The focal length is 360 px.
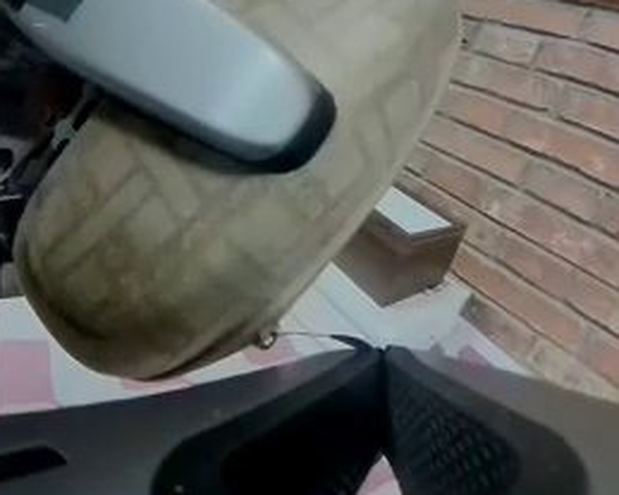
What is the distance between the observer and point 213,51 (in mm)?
82

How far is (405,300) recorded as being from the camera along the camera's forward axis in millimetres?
433

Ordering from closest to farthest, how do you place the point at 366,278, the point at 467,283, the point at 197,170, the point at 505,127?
the point at 197,170 → the point at 366,278 → the point at 505,127 → the point at 467,283

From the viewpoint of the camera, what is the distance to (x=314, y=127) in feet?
0.301

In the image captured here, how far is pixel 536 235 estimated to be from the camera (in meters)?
0.451

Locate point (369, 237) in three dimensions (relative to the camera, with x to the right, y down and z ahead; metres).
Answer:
(0.066, -0.010, 0.405)

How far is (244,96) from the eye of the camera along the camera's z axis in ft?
0.278

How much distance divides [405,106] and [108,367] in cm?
13.1

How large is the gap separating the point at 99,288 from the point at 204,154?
0.056m

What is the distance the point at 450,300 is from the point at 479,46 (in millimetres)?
405

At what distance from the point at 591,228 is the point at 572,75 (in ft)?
0.713

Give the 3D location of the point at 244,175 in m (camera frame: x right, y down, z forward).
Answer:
(-0.018, -0.019, 0.100)

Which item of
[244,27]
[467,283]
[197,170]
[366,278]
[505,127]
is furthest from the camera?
[467,283]

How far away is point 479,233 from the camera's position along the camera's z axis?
1.726ft

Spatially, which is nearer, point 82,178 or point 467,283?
point 82,178

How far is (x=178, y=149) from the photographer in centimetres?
10.4

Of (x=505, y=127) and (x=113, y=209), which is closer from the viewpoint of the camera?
(x=113, y=209)

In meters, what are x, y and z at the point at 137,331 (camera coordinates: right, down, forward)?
(-0.055, 0.027, 0.116)

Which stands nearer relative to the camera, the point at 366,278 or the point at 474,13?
the point at 366,278

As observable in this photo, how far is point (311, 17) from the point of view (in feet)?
0.312

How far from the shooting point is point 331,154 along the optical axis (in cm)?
9.7

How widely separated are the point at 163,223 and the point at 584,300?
1.677 feet

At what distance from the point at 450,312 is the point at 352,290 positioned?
143 millimetres
